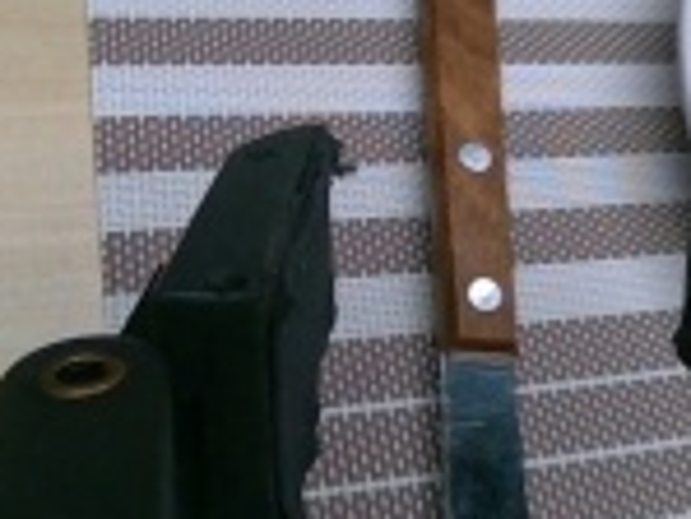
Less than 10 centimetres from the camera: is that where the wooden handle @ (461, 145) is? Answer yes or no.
no
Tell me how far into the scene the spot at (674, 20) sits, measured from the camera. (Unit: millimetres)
221 millimetres
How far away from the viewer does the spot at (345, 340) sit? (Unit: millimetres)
175 millimetres
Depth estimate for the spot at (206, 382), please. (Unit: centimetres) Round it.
8 centimetres
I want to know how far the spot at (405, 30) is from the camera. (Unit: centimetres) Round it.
21 centimetres
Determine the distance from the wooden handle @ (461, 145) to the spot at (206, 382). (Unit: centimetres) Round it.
12 centimetres
